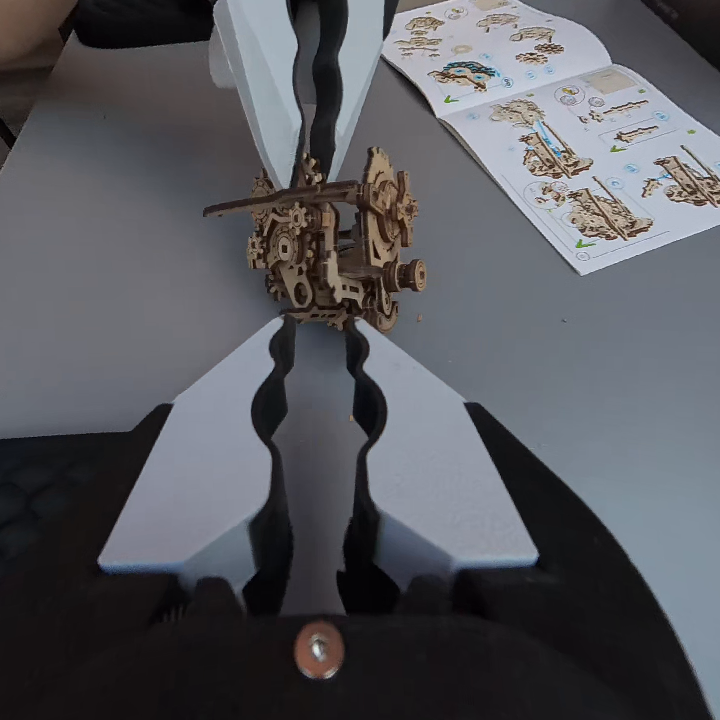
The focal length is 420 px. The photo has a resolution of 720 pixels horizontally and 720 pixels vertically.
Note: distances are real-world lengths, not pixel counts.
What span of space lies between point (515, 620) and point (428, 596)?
1.1 centimetres

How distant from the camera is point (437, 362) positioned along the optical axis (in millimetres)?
202

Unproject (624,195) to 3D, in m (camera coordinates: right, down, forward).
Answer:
(0.149, -0.094, 0.255)

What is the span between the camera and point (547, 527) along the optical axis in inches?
2.81

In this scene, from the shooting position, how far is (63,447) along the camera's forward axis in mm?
162

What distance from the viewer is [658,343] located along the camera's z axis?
0.680 ft

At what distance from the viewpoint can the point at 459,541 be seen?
0.068 metres

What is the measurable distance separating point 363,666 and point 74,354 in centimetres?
21.7

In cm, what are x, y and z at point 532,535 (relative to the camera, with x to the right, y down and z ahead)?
(2.7, 2.8, 7.0)

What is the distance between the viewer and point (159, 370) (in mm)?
200

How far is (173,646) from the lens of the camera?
0.161 feet

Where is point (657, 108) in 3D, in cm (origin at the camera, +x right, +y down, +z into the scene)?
(19.2, -16.5, 29.2)

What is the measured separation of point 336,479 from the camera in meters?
0.176

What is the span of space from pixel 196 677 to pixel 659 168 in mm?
328

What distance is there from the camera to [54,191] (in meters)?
0.265

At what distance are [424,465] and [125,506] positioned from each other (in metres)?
0.053

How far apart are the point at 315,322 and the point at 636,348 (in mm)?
150
